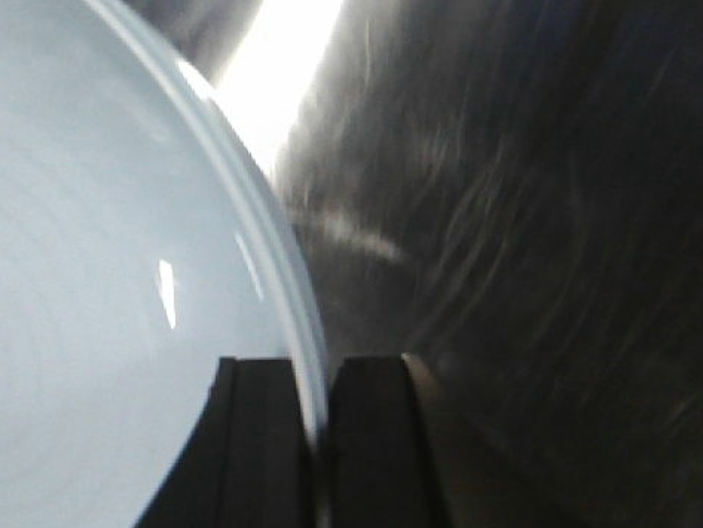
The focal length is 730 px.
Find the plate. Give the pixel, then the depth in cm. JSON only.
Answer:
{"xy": [5, 308], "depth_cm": 14.2}

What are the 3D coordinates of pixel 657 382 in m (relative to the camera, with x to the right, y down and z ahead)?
(0.107, 0.041, 0.267)

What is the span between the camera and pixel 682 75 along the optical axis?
30.4 centimetres

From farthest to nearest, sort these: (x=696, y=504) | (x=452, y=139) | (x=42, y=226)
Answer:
1. (x=452, y=139)
2. (x=696, y=504)
3. (x=42, y=226)

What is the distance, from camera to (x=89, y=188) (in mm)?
131

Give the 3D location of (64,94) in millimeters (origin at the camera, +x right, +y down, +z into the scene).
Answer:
(-50, -29, 124)

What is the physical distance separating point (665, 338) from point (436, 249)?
0.09 metres

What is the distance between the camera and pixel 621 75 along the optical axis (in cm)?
30.8

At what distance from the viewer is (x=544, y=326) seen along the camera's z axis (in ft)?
0.91

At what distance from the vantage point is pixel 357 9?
12.91 inches

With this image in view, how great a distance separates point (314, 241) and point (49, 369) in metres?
0.17

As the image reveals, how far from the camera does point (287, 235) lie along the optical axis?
4.52 inches

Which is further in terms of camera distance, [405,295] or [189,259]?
[405,295]

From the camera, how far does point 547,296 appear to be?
0.28m

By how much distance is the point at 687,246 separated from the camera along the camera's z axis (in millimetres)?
281

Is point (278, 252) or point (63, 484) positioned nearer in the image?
point (278, 252)

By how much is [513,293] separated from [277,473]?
0.21m
